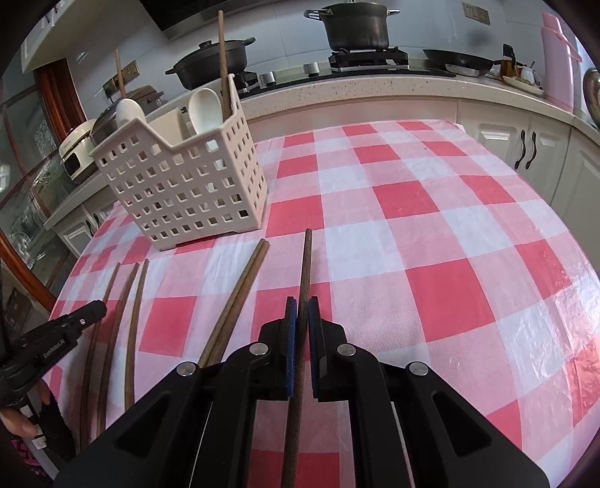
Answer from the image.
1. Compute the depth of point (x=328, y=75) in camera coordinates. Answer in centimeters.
About 39.8cm
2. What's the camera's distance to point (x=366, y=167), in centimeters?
About 27.0cm
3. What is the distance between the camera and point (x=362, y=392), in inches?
About 2.1in
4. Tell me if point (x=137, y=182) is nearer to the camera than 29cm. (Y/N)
Y
